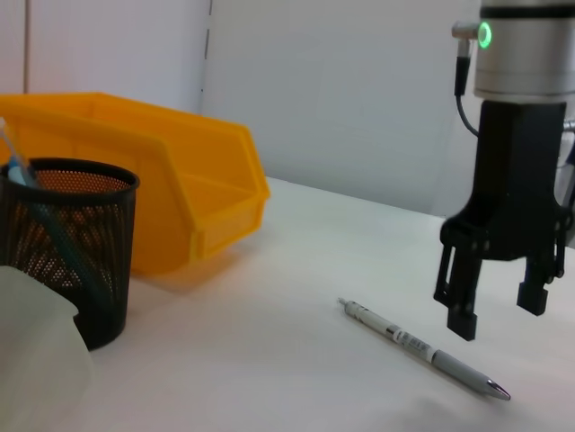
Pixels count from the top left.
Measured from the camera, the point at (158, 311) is 40.6 cm away.
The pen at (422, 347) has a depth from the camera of 39.8 cm.
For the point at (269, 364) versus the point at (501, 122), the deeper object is the point at (269, 364).
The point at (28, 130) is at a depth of 45.9 cm.
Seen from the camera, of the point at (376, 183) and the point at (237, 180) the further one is the point at (376, 183).
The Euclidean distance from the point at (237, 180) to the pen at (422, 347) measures 23.9 cm.
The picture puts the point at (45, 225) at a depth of 31.1 cm.
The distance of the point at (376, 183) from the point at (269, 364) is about 53.6 cm.
